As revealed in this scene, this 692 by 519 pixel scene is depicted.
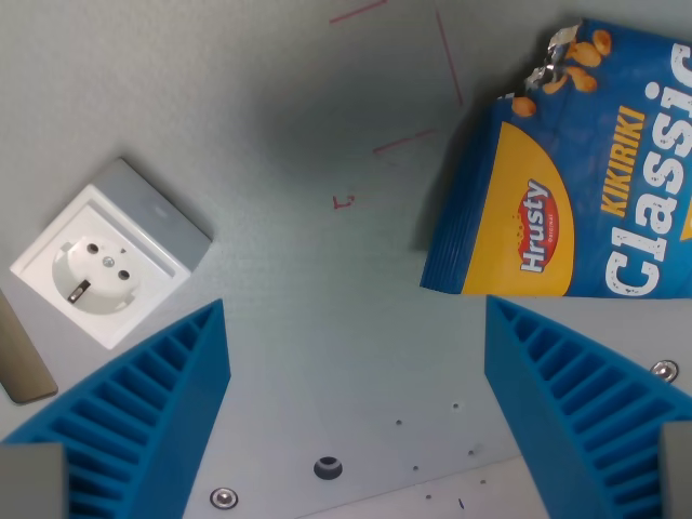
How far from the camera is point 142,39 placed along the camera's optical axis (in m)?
0.309

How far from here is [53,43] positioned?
1.014ft

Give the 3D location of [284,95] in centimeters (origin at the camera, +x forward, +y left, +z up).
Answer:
(32.1, 3.2, 8.4)

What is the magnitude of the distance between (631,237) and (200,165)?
0.216m

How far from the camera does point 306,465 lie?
40.3 centimetres

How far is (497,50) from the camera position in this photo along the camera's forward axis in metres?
0.316

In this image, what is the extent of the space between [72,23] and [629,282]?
29.6 centimetres

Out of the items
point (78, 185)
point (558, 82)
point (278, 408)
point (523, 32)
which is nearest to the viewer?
point (558, 82)

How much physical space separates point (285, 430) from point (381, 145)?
0.592 feet

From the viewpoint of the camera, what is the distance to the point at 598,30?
0.937 feet

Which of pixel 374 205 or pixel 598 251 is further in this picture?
pixel 374 205

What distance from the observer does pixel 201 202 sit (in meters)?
0.340

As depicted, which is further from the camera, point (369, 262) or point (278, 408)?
point (278, 408)

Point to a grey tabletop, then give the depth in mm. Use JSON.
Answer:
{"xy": [324, 130], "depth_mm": 327}

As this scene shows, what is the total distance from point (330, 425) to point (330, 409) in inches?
0.45

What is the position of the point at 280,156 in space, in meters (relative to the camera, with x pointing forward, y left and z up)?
(0.332, 0.035, 0.056)

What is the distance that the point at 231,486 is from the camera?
40.7 centimetres

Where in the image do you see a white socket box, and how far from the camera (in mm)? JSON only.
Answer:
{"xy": [108, 260], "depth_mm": 309}

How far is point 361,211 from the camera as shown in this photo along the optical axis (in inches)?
13.53
